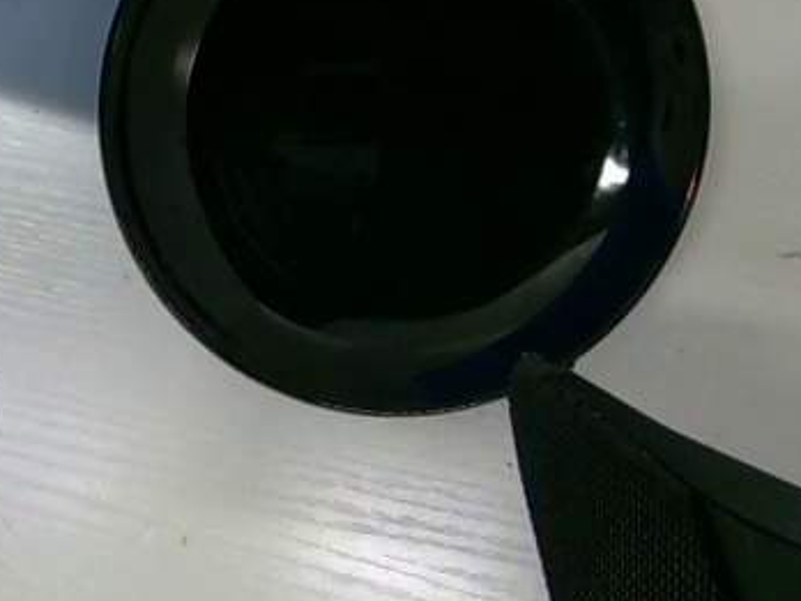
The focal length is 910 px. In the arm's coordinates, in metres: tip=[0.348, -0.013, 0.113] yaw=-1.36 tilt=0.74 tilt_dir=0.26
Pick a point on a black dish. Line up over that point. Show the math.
Black dish: pixel (406, 81)
Spot straight below the gripper: (276, 283)
Gap right in the image ≈ 0.033 m
Gap up in the image ≈ 0.051 m
Image right, in the arm's axes = (cos(yaw), sin(yaw)) = (cos(-1.36), sin(-1.36)) = (0.209, -0.978)
Image up, in the arm's axes = (-sin(yaw), cos(yaw)) = (0.978, 0.209)
Move = gap right × image right + gap up × image up = 0.033 × (0.209, -0.978) + 0.051 × (0.978, 0.209) = (0.057, -0.022) m
Goal = tip + move = (0.348, -0.013) + (0.057, -0.022) = (0.405, -0.035) m
Distance to move = √(0.057² + (-0.022)²) = 0.061 m
Lined up before the move (within 0.02 m)? 0.061 ≥ 0.02, so no
